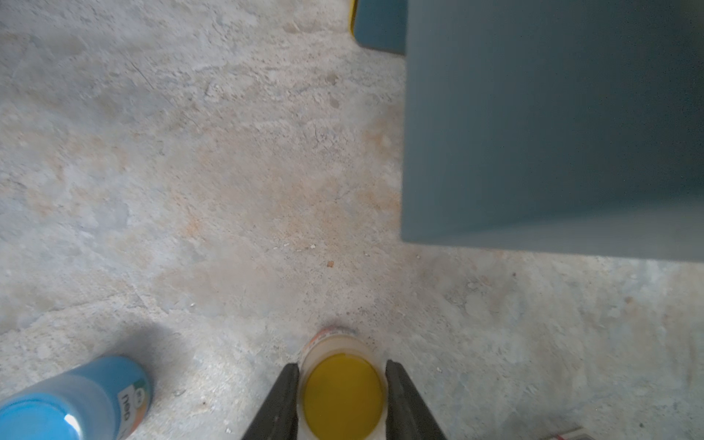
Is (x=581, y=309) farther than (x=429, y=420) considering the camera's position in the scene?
Yes

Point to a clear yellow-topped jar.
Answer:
(342, 395)

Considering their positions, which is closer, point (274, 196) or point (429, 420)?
point (429, 420)

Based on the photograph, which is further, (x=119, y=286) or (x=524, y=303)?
(x=524, y=303)

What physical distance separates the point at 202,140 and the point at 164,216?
0.039m

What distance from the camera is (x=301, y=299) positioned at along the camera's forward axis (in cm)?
12.1

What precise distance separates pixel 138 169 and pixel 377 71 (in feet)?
0.440

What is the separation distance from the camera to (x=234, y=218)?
12.3 cm

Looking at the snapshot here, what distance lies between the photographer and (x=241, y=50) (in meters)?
0.134

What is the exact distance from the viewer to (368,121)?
13.7 cm

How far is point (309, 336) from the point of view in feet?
0.393

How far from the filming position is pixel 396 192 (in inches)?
5.27

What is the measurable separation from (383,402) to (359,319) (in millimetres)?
41

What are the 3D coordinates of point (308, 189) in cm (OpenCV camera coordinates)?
(-1.8, -2.0, 12.9)

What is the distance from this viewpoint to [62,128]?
0.118 metres

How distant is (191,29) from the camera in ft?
0.433

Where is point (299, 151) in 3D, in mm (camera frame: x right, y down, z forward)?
(-23, -39, 131)

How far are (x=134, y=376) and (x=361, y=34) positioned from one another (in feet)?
0.617
